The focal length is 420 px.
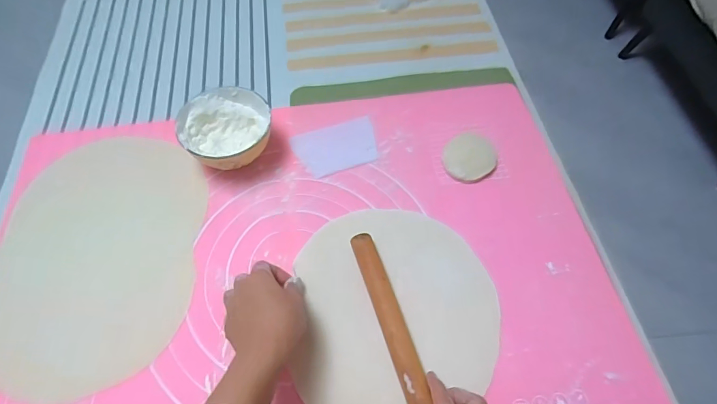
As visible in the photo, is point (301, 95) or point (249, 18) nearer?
point (301, 95)

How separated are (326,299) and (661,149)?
3.569 feet

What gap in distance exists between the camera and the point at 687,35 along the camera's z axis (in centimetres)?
102.4

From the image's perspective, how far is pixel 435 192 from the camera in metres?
0.544

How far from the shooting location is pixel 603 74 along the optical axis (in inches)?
50.98

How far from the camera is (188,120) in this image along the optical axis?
0.545 m

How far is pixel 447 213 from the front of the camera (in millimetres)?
526

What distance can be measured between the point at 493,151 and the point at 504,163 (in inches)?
0.95

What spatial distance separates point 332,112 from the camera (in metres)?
0.617

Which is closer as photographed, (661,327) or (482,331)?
(482,331)

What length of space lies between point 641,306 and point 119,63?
1229 millimetres

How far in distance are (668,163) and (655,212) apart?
0.146 metres

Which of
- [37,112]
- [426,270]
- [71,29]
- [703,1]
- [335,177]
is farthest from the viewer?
[703,1]

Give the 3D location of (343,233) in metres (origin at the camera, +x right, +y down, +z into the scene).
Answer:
(-0.018, 0.037, 0.510)

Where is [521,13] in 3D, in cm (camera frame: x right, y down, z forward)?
(55.9, -64.8, 144.8)

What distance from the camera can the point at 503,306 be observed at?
1.514 ft

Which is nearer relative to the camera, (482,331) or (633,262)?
(482,331)

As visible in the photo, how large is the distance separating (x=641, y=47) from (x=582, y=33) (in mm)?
182

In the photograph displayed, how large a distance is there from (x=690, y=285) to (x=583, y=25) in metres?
0.845

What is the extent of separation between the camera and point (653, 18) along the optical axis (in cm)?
114.8

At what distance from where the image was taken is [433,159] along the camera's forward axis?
56.8cm

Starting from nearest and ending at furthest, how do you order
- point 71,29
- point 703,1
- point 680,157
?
point 71,29, point 703,1, point 680,157

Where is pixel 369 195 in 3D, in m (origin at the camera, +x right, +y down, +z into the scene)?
(0.015, -0.008, 0.544)
